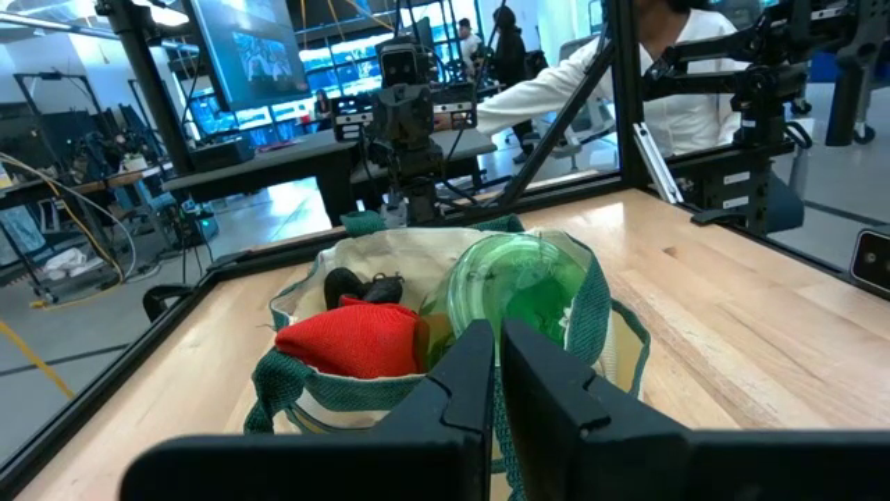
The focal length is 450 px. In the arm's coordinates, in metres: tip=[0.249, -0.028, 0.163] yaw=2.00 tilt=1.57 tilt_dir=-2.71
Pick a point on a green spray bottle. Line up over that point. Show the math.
Green spray bottle: at (518, 287)
Going straight down, the gripper lands: below the image
Gap right in the image ≈ 0.013 m
Gap up in the image ≈ 0.071 m
Image right, in the arm's axes = (cos(yaw), sin(yaw)) = (cos(2.00), sin(2.00)) = (-0.416, 0.909)
Image up, in the arm's axes = (-sin(yaw), cos(yaw)) = (-0.909, -0.416)
Move = gap right × image right + gap up × image up = 0.013 × (-0.416, 0.909) + 0.071 × (-0.909, -0.416) = (-0.070, -0.018) m
New position = tip + move = (0.249, -0.028) + (-0.070, -0.018) = (0.179, -0.046) m
Length of the move = √((-0.070)² + (-0.018)²) = 0.072 m
Lined up to begin with (within 0.02 m)? 0.072 ≥ 0.02, so no
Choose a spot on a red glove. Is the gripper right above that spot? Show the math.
Red glove: at (351, 343)
Going straight down, the gripper lands: below the image
Gap right in the image ≈ -0.062 m
Gap up in the image ≈ 0.072 m
Image right, in the arm's axes = (cos(yaw), sin(yaw)) = (cos(2.00), sin(2.00)) = (-0.416, 0.909)
Image up, in the arm's axes = (-sin(yaw), cos(yaw)) = (-0.909, -0.416)
Move = gap right × image right + gap up × image up = -0.062 × (-0.416, 0.909) + 0.072 × (-0.909, -0.416) = (-0.040, -0.086) m
New position = tip + move = (0.249, -0.028) + (-0.040, -0.086) = (0.209, -0.114) m
Length of the move = √((-0.040)² + (-0.086)²) = 0.095 m
Lined up (within 0.02 m)? 0.095 ≥ 0.02, so no
